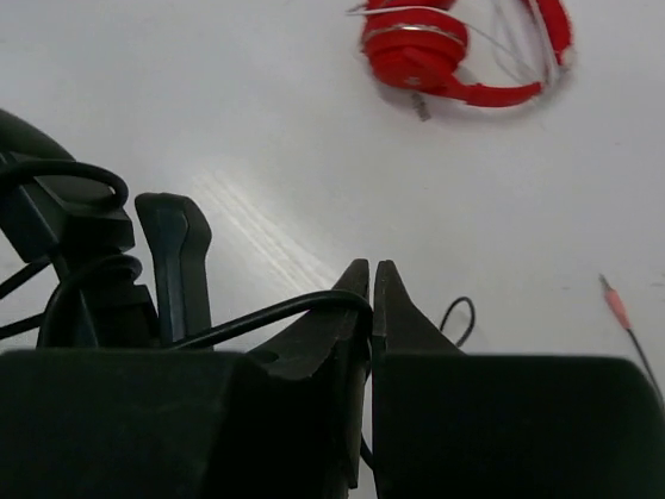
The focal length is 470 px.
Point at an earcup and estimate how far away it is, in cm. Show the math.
Location: (433, 33)
Endpoints: (364, 49), (466, 49)
Apparent span = 466 − 364 = 102 px
Physical span ≈ 8.7 cm
Depth = focal length × physical span / apparent span = 470 × 8.7 / 102 = 40.1 cm
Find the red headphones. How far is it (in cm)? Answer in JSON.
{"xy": [414, 47], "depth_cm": 37.5}
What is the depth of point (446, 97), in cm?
43.7
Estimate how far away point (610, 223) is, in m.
0.411
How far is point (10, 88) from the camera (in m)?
0.415
